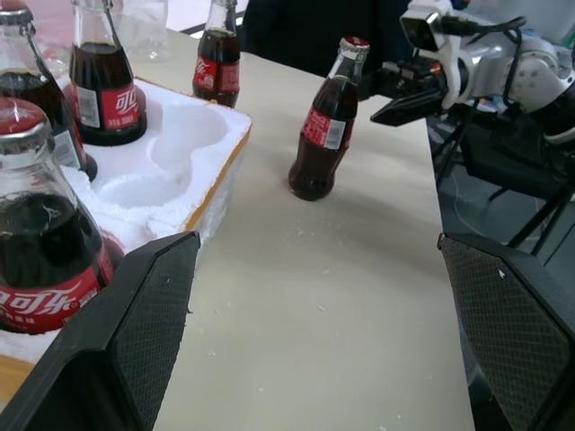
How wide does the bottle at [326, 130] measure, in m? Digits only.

0.046

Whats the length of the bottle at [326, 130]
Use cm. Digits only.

17.3

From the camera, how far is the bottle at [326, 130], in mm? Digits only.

362

